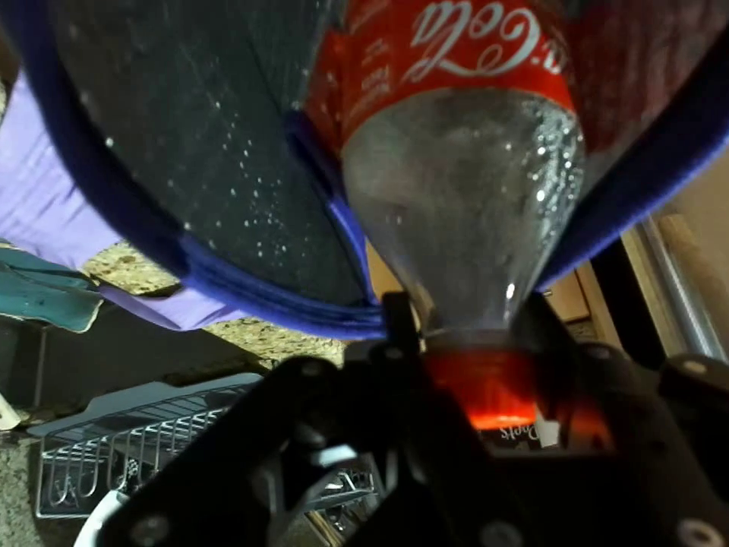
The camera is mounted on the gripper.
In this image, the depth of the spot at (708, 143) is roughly 134 mm.
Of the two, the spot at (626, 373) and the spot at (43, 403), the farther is the spot at (43, 403).
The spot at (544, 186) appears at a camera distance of 131 mm.
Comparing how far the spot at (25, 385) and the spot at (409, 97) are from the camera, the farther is the spot at (25, 385).
